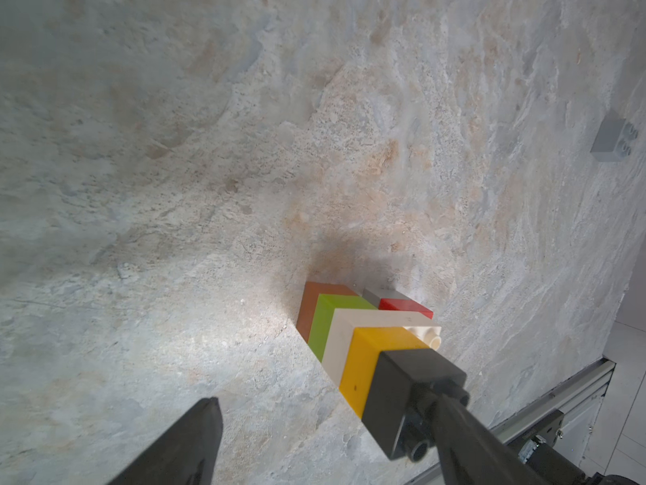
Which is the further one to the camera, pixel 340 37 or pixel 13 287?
pixel 340 37

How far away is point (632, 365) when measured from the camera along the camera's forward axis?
0.490m

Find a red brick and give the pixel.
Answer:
(405, 304)

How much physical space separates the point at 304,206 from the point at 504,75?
0.180m

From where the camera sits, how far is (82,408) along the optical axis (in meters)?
0.129

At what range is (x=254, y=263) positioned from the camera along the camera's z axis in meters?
0.150

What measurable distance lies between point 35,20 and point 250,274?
11.8 centimetres

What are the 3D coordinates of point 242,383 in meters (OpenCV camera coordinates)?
(-0.050, 0.082, 0.164)

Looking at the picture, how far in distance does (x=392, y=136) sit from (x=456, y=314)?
0.168 metres

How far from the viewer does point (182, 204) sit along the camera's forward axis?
12.9 centimetres

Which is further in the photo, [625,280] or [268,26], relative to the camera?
[625,280]

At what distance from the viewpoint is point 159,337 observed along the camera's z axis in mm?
137

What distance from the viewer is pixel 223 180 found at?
134mm

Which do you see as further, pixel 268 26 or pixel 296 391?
pixel 296 391

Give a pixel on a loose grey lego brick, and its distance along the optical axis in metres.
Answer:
(614, 140), 0.274 metres

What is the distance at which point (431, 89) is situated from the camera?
0.176 meters

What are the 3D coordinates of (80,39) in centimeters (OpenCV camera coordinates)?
(-8.7, -6.9, 10.3)

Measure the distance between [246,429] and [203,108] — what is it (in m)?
0.177

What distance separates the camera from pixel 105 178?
0.375 ft
